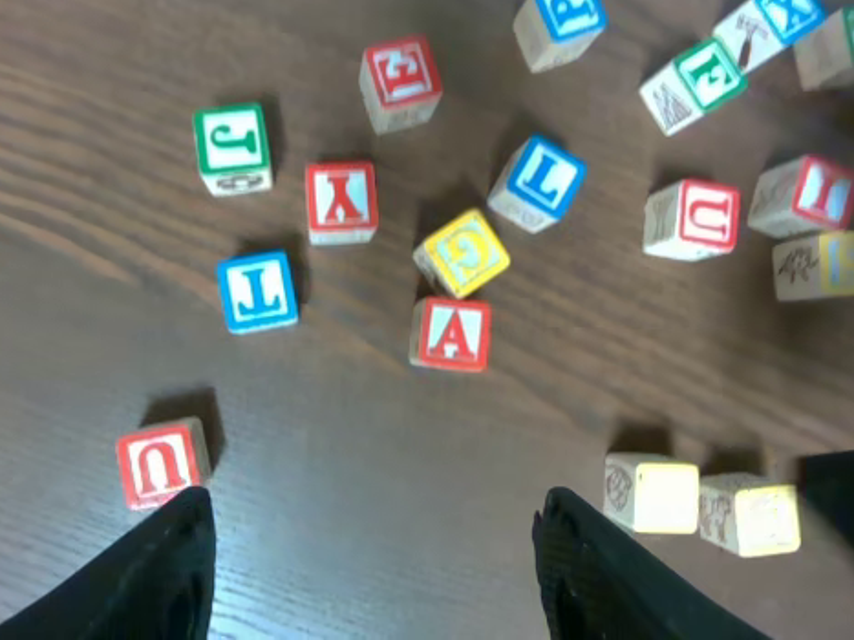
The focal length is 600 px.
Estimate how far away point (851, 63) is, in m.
0.29
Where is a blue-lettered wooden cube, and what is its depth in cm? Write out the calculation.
Location: (260, 304)
Opposite edges: (221, 299), (293, 285)
Apparent size = √((293 − 221)² + (299 − 285)²) = 73 px
Physical size ≈ 3.1 cm
Depth = focal length × physical size / apparent size = 600 × 3.1 / 73 = 25.5 cm
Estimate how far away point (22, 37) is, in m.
0.28
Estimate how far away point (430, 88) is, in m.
0.27
